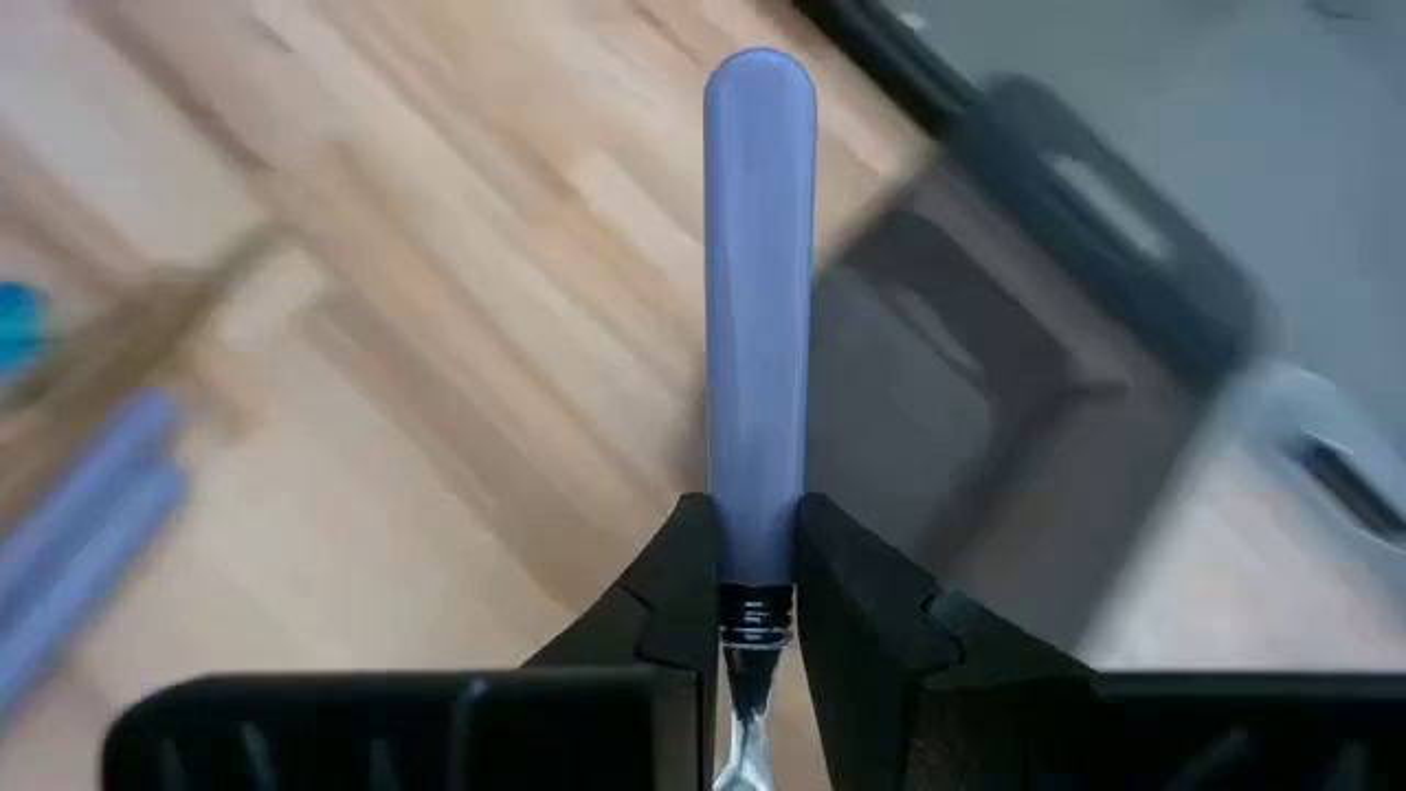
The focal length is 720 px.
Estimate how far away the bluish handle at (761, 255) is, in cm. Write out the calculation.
True size ≈ 7.5 cm
Edges: (761, 49), (761, 583)
Apparent size = 583 − 49 = 534 px
Depth = focal length × true size / apparent size = 720 × 7.5 / 534 = 10.1 cm
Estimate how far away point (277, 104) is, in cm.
27.7
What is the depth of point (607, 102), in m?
0.313
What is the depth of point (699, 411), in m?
0.283
